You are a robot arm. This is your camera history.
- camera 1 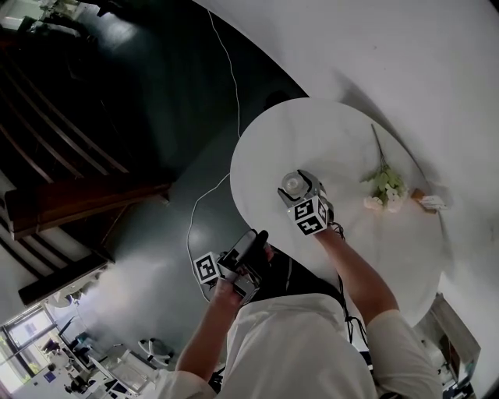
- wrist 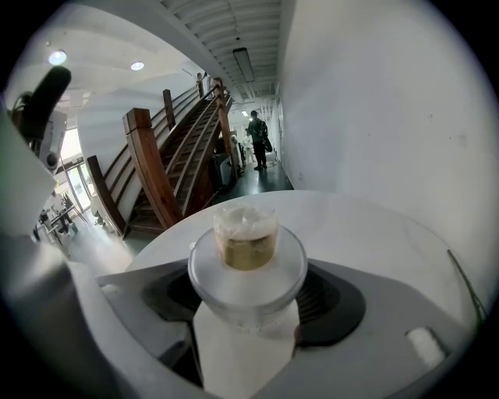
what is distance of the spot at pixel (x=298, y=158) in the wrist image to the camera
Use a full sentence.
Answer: The spot at pixel (x=298, y=158) in the wrist image lies at roughly 4.7 ft from the camera.
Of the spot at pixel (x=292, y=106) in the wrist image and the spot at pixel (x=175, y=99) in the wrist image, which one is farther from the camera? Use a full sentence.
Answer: Given the spot at pixel (x=175, y=99) in the wrist image and the spot at pixel (x=292, y=106) in the wrist image, the farther one from the lens is the spot at pixel (x=175, y=99) in the wrist image.
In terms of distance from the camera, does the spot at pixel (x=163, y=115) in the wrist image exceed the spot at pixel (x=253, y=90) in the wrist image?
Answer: Nope.
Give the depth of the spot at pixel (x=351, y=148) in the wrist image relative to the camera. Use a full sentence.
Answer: The spot at pixel (x=351, y=148) in the wrist image lies at roughly 1.4 ft from the camera.
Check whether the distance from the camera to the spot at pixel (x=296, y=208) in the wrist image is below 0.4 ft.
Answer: Nope.
